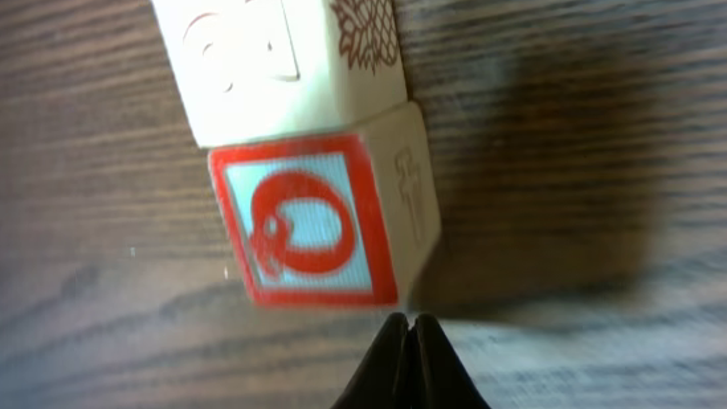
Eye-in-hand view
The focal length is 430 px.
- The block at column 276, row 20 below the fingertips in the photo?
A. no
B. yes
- A. no
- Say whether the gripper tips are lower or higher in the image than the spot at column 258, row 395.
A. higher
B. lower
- A. higher
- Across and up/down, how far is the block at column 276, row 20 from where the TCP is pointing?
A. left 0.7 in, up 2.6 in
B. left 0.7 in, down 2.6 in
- A. left 0.7 in, up 2.6 in
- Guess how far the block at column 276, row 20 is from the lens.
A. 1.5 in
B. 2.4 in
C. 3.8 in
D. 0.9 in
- B. 2.4 in
